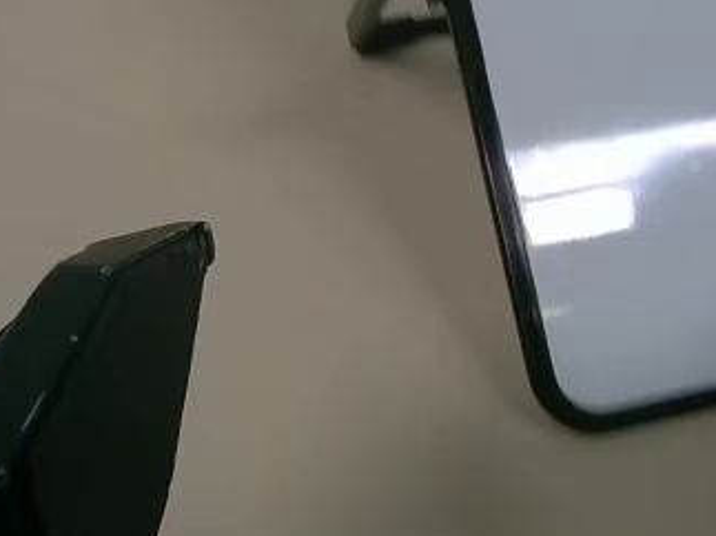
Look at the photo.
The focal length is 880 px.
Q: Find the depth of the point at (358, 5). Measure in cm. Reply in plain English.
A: From the lens, the point at (358, 5) is about 21.8 centimetres away.
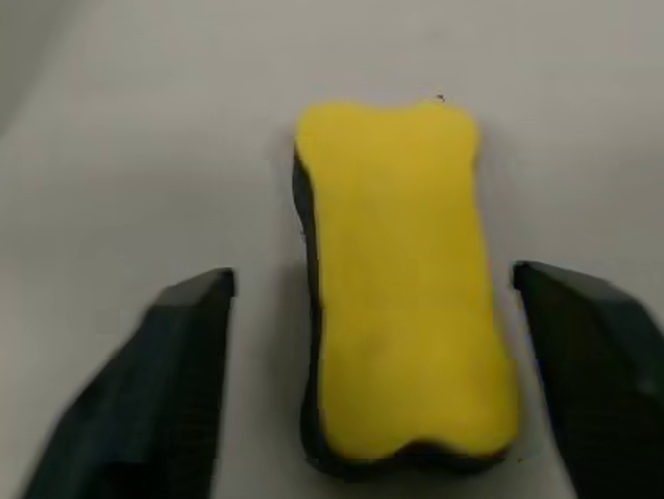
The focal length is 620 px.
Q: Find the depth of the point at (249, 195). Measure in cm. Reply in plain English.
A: From the lens, the point at (249, 195) is about 13.2 centimetres away.
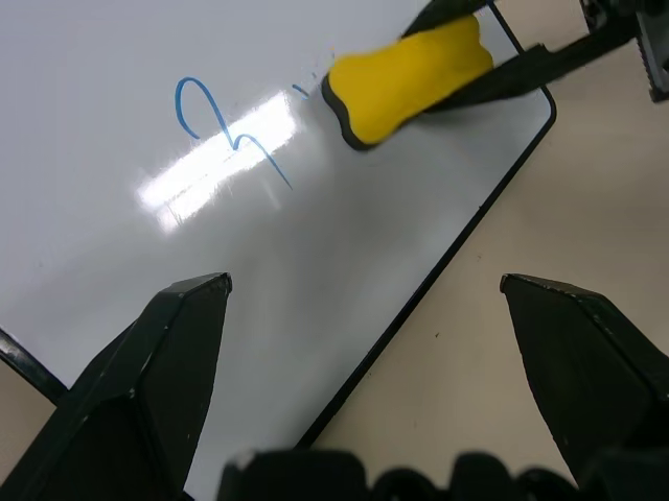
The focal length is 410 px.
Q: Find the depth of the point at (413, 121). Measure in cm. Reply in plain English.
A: From the lens, the point at (413, 121) is about 20.5 centimetres away.
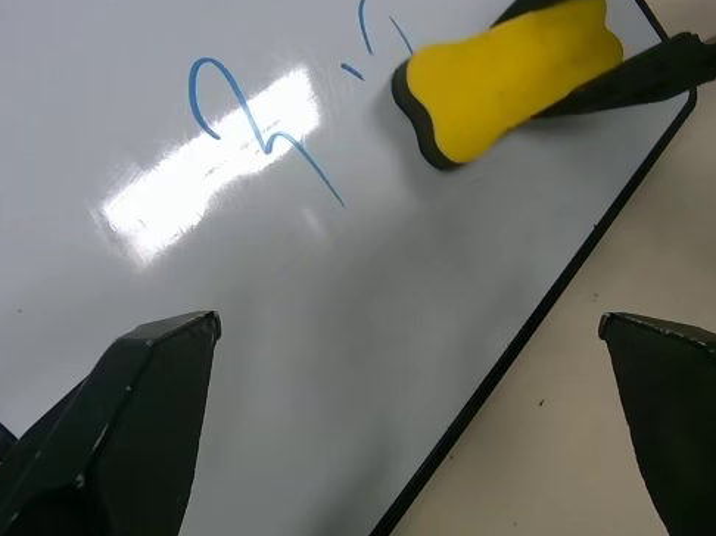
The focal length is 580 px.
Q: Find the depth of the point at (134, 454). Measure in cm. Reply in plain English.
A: From the lens, the point at (134, 454) is about 6.7 centimetres away.
